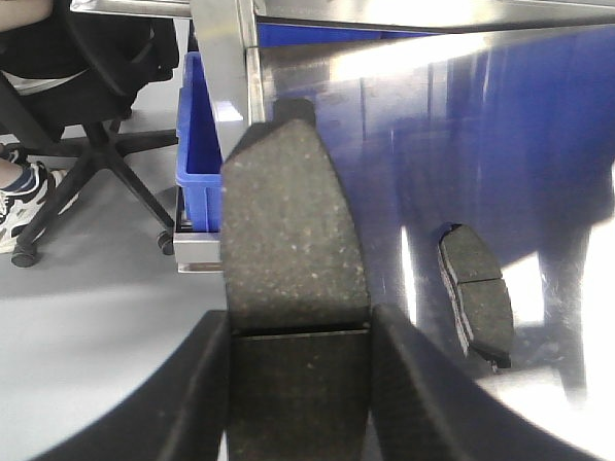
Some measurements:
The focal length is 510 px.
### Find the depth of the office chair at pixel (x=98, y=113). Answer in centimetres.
about 100.9 centimetres

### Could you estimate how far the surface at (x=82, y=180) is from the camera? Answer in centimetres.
about 128.2 centimetres

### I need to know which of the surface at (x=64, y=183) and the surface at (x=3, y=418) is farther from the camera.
the surface at (x=64, y=183)

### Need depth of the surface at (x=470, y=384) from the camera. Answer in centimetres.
about 8.5 centimetres

